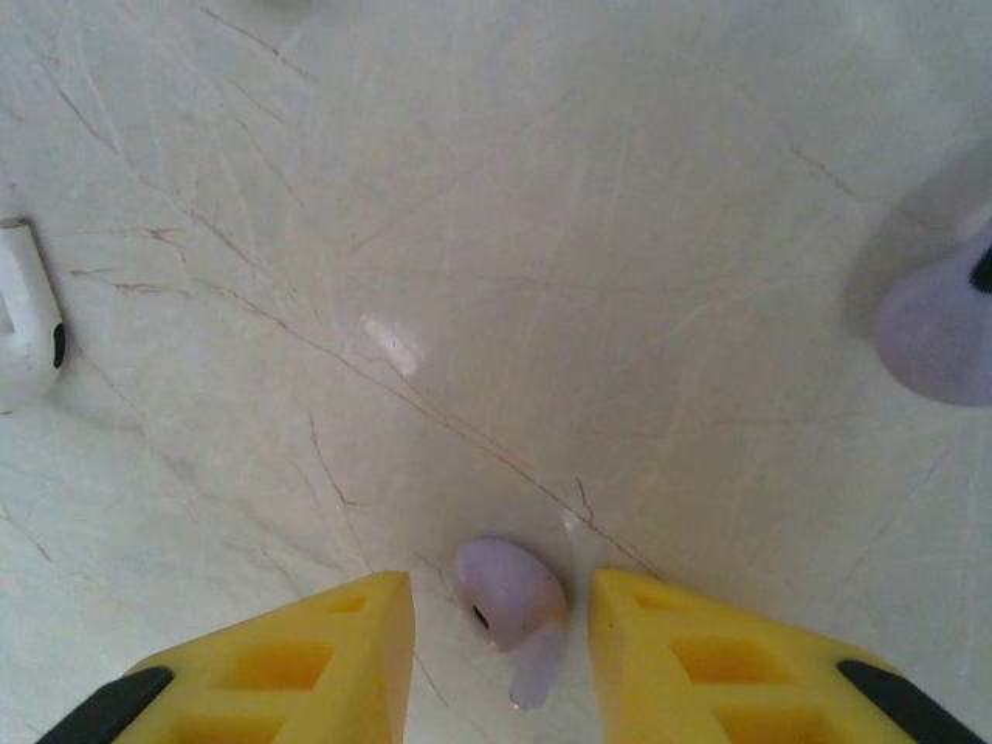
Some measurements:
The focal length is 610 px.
Q: If this photo were cut into a left photo and a right photo, which one, left or right, would the white earbud located at x=28, y=332 mostly be missing from?
A: Right
Q: Panning a tight window horizontally from the purple earbud located at x=510, y=592 toward the white earbud located at x=28, y=332: is that a pan to the left or right?
A: Left
Q: If y coordinates were measured upward from the bottom edge of the photo, which of the white earbud located at x=28, y=332 or the purple earbud located at x=510, y=592 would have the larger y?
A: The white earbud
